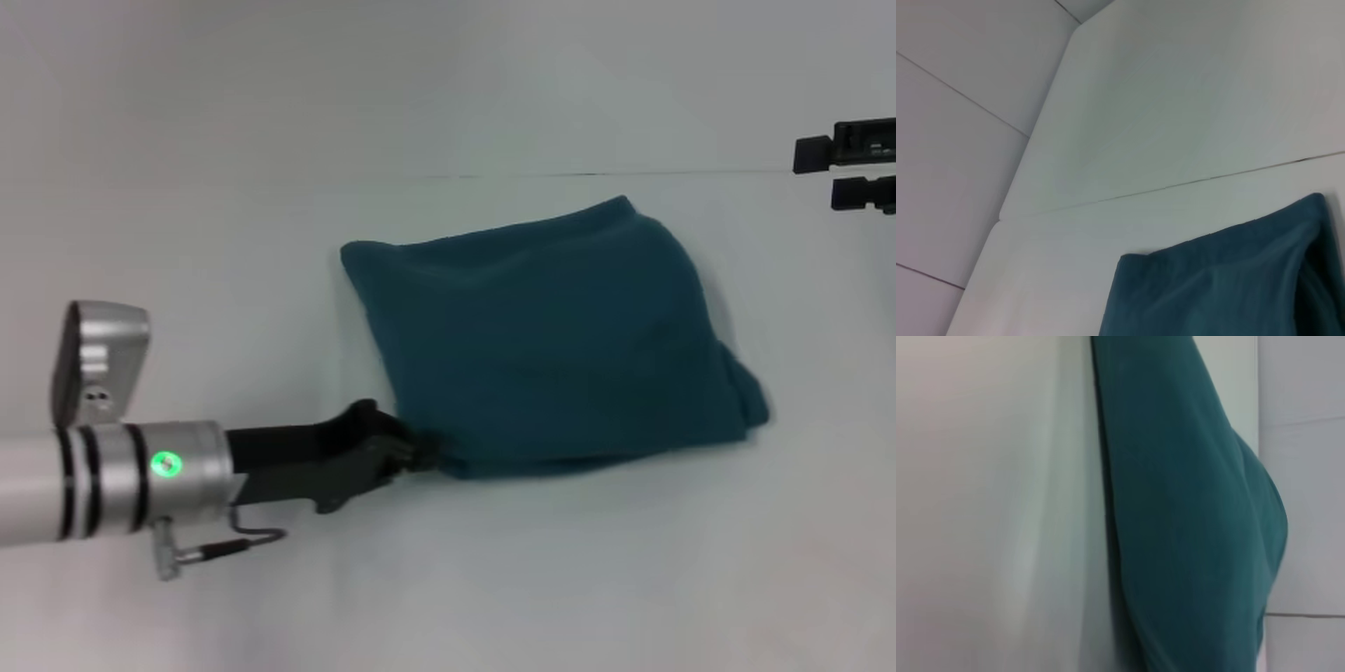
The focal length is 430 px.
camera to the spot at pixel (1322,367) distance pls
~85.7 centimeters
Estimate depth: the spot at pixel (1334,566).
~72.0 centimeters
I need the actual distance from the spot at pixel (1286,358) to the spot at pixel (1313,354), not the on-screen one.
~5.1 centimeters
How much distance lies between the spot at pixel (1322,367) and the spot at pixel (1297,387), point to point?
~6.0 centimeters
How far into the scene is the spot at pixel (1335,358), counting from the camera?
~85.1 centimeters
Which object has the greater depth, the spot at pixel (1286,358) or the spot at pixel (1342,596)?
The spot at pixel (1286,358)
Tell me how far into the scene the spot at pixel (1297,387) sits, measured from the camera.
~86.7 centimeters
